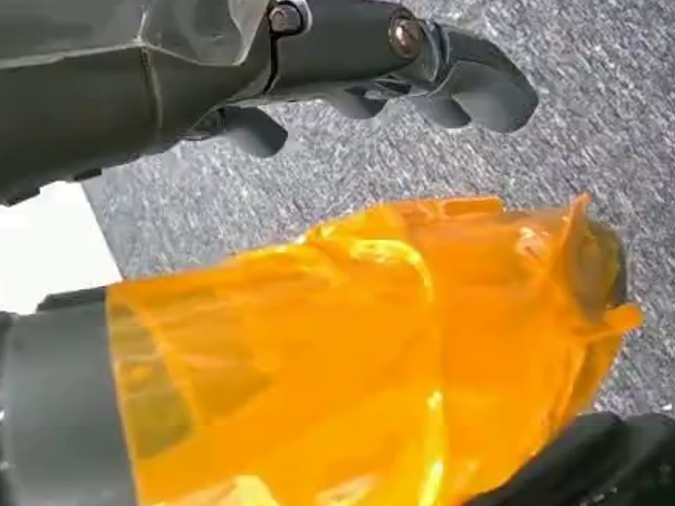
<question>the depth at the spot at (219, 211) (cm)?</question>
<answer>The spot at (219, 211) sits about 101.2 cm away.</answer>
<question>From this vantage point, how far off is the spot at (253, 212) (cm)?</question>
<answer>Approximately 95.4 cm.</answer>
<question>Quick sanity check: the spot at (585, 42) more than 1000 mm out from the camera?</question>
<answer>no</answer>
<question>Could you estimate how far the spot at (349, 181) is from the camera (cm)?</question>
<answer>About 81.7 cm.</answer>
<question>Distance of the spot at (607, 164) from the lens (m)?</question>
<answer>The spot at (607, 164) sits about 0.585 m away.</answer>
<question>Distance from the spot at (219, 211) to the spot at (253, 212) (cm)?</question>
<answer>Estimated: 8.2 cm.</answer>
